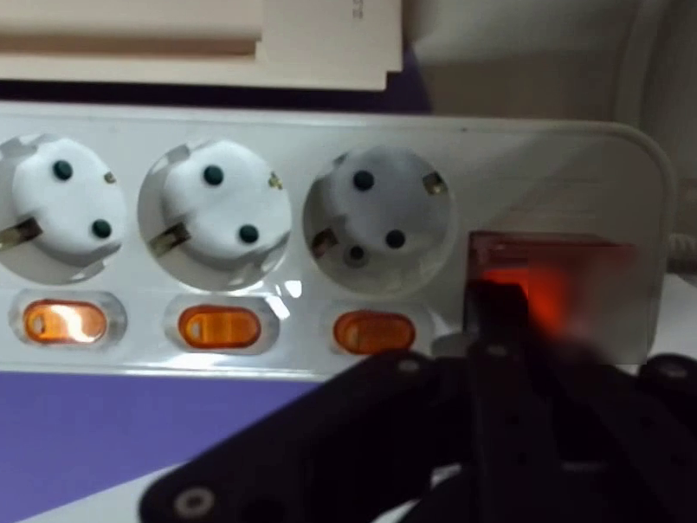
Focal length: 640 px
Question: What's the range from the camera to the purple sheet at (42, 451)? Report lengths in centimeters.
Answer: About 23 cm from the camera.

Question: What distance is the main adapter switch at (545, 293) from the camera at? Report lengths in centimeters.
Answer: Looks like 17 cm.

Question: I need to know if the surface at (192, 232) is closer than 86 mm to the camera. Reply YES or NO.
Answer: NO

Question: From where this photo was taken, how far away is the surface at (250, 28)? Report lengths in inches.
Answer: It's 7 in away.

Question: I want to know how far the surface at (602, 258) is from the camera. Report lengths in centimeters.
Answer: Maybe 16 cm.

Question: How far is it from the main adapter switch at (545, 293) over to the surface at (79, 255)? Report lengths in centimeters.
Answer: My estimate is 13 cm.

